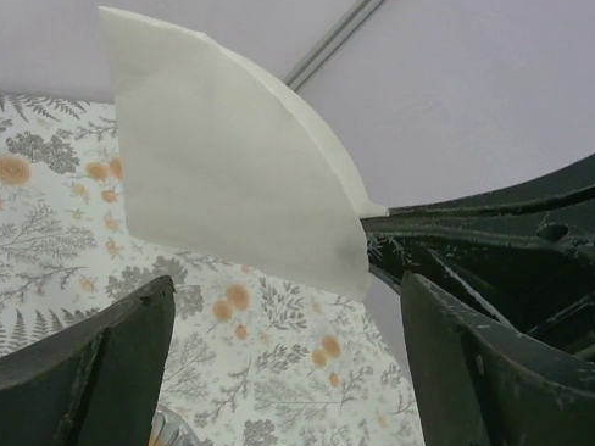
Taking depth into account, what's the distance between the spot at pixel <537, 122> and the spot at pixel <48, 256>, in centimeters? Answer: 70.1
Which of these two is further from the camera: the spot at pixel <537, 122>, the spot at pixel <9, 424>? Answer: spot at pixel <537, 122>
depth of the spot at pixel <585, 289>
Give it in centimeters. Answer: 16.2
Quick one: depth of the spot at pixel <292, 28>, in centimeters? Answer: 81.4
